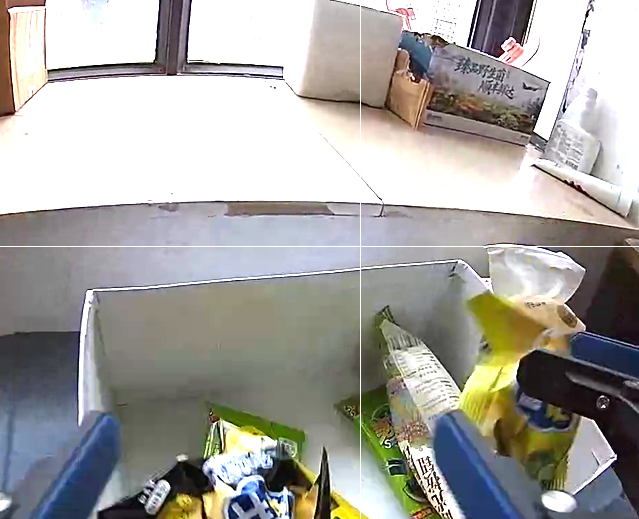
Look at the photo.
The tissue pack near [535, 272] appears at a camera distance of 36.4 cm.
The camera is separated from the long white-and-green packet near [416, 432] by 27.9 cm.
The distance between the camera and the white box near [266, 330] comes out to 29.4 cm.
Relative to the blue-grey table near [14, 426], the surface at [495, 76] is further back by 42.1 cm.
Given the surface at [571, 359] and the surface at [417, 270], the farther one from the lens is the surface at [417, 270].
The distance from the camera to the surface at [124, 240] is 31.4 cm.
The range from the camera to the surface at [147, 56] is 72.0 cm.
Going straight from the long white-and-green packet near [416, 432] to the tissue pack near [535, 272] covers 19.7 cm.
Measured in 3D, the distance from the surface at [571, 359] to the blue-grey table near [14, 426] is 36.7 cm.
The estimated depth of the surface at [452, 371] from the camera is 35.0 cm.
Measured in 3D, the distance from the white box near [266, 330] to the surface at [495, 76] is 65.1 cm.
